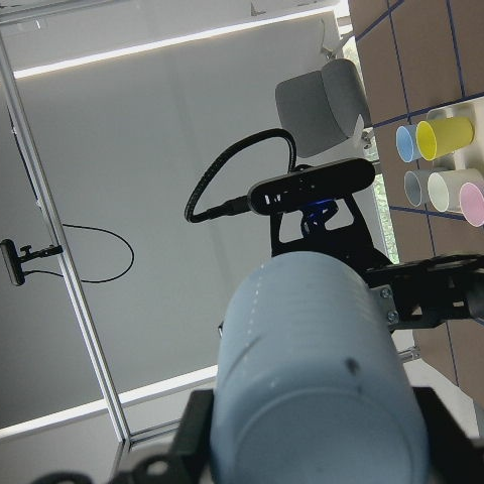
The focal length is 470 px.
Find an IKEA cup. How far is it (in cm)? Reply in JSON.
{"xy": [440, 136], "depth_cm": 87.4}
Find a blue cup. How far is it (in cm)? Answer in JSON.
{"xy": [406, 133], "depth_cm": 96.6}
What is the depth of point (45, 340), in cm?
251.2
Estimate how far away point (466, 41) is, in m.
0.829
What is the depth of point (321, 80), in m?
2.294
